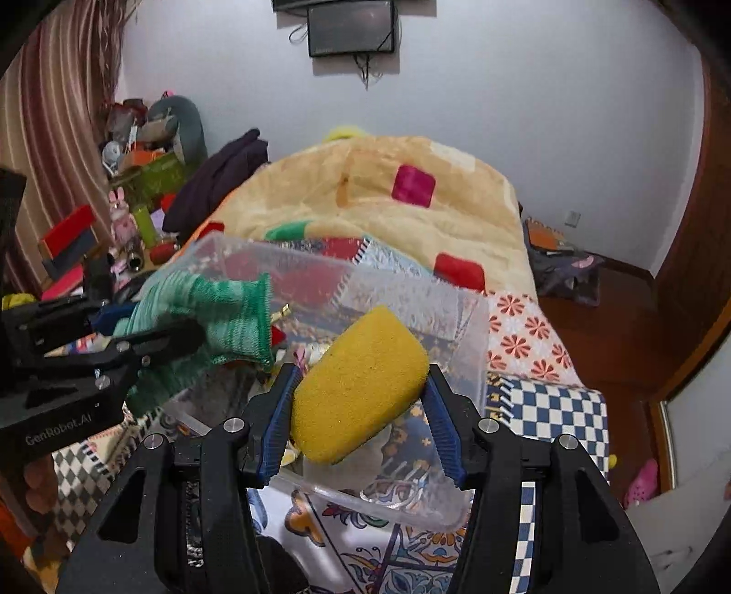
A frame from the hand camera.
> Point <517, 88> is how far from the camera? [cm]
Close to 83.2 centimeters.
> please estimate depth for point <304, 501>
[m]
Approximately 0.148 meters.
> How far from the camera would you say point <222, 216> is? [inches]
Looks like 22.7 inches.
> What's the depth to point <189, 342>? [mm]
It's about 130 millimeters away.
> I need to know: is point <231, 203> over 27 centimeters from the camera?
yes
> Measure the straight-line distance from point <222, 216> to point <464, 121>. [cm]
Around 112.1 centimeters.
